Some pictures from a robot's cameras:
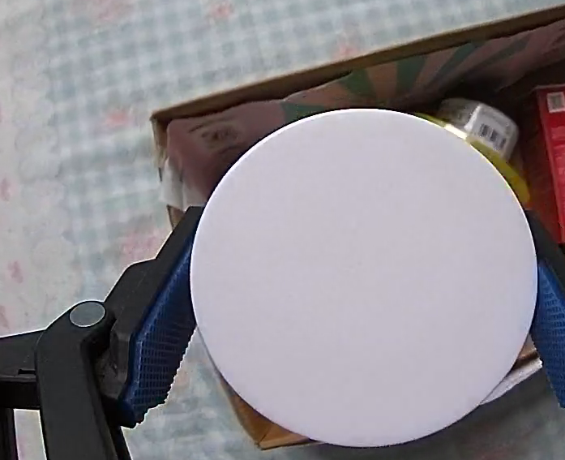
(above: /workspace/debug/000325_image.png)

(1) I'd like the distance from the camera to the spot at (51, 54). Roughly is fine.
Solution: 0.34 m.
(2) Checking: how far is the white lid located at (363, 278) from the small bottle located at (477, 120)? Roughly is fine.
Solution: 0.22 m.
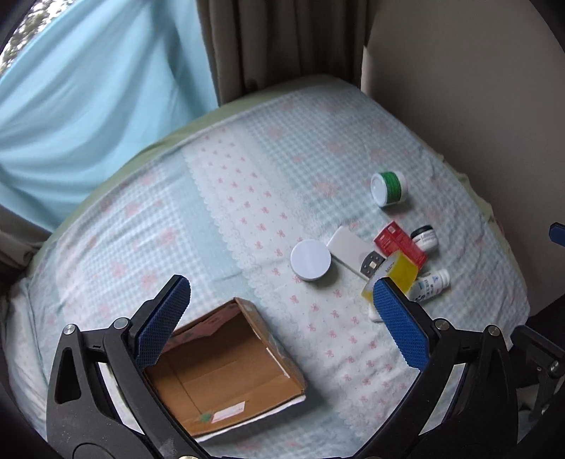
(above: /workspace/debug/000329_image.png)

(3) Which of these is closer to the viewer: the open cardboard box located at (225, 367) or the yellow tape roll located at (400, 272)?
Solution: The yellow tape roll.
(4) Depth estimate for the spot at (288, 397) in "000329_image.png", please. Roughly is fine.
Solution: 0.21 m.
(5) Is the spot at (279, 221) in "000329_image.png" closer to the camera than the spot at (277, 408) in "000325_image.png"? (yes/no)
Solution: No.
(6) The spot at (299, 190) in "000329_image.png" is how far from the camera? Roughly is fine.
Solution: 0.45 m.
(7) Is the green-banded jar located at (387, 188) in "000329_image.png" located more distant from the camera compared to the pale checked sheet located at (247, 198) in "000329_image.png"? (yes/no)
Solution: No.
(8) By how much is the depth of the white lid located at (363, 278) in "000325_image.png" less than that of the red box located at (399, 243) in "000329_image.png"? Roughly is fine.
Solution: 0.24 m.
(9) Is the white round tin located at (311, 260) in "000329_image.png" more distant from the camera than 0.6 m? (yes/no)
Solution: No.
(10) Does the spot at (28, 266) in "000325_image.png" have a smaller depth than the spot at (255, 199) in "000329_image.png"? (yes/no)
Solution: Yes.
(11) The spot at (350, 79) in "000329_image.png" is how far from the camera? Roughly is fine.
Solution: 0.75 m.
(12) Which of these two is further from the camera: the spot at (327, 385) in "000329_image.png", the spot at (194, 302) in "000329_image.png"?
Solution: The spot at (194, 302) in "000329_image.png".
